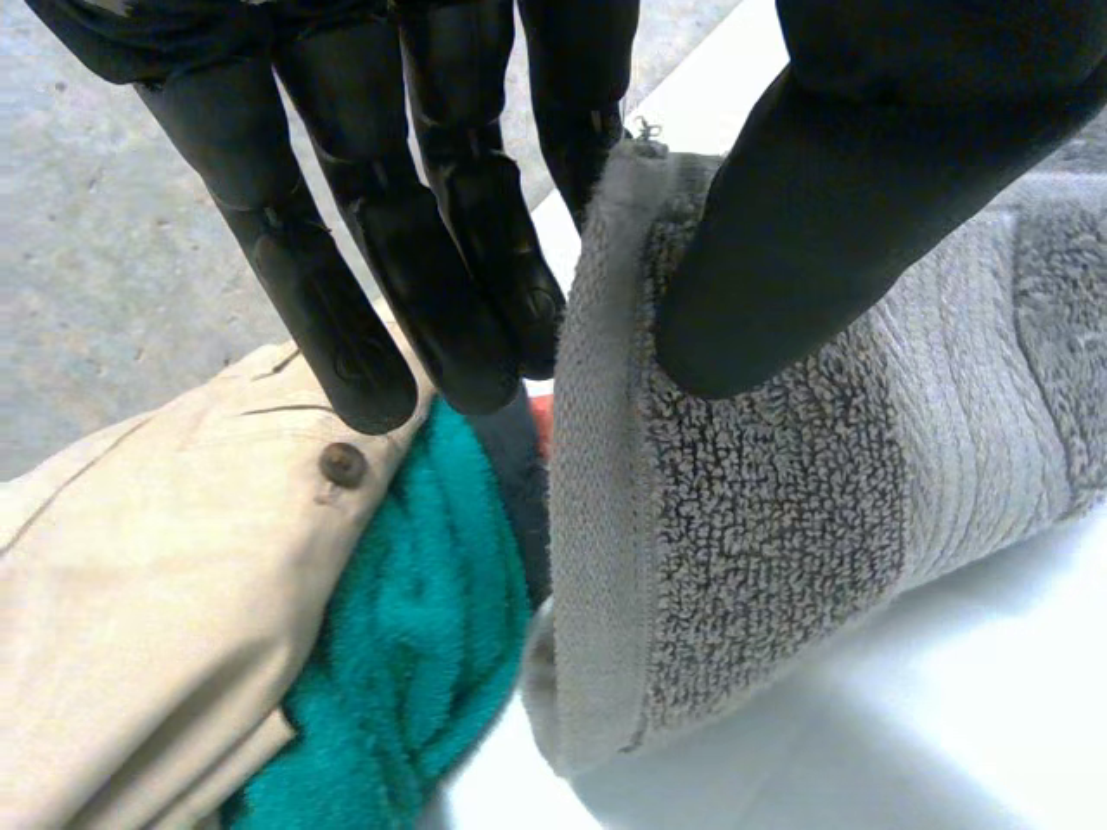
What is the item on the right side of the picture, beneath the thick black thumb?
A grey terry towel.
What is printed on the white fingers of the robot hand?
The fingers are black, not white, with no visible print.
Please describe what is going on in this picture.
A black robotic hand reaches down from the top, with its thumb and fingers around the edge of a grey terry cloth. To the left are a beige fabric item with a button and a fuzzy teal cloth. The cloths are on or near a white surface, with a speckled grey floor visible behind.
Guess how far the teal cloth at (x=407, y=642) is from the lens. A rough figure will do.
about 0.22 meters
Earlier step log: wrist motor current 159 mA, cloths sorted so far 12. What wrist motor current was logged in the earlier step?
The logged wrist motor current was 159 mA.
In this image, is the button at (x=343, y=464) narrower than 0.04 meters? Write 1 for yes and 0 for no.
1
